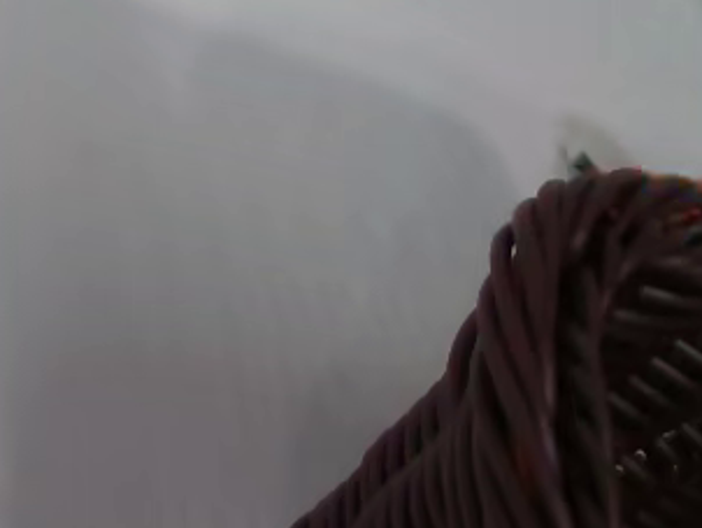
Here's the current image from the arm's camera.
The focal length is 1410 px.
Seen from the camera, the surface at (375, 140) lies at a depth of 40 cm.
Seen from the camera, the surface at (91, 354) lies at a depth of 29 cm.
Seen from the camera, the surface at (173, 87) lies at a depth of 34 cm.
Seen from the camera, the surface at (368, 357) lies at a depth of 36 cm.
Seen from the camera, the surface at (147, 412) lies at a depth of 30 cm.
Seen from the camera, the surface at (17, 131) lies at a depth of 30 cm.
